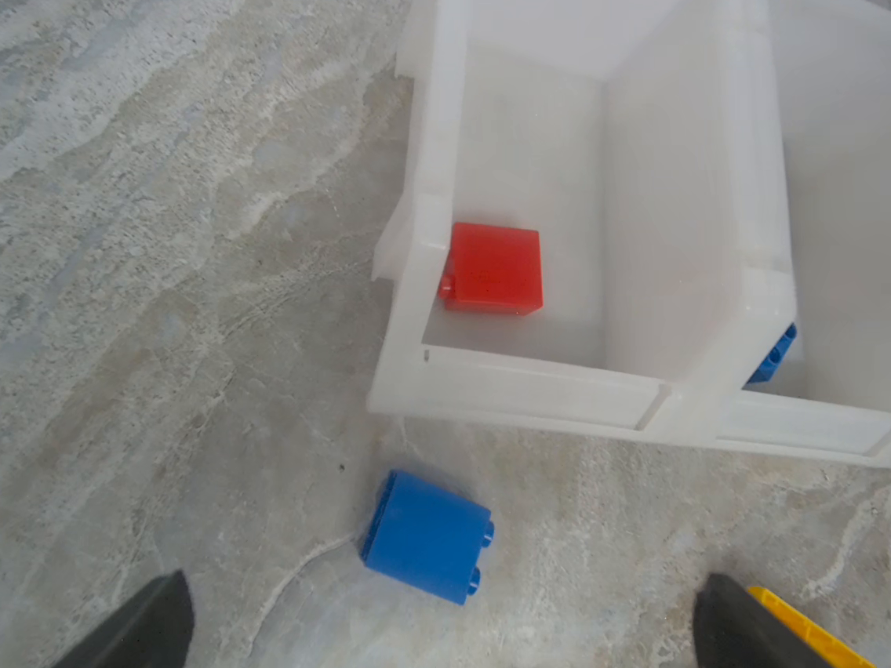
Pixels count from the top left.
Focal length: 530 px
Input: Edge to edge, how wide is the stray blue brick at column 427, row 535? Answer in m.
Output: Roughly 0.040m.
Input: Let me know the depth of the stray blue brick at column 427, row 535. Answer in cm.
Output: The camera is 18.4cm from the stray blue brick at column 427, row 535.
